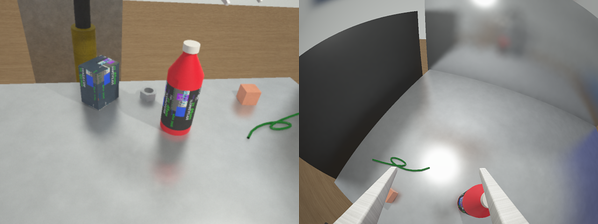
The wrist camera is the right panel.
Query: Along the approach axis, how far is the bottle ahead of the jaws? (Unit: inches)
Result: 1.3
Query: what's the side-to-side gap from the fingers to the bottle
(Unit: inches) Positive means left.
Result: -2.1
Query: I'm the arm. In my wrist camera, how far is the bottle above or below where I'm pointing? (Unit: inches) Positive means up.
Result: -4.1
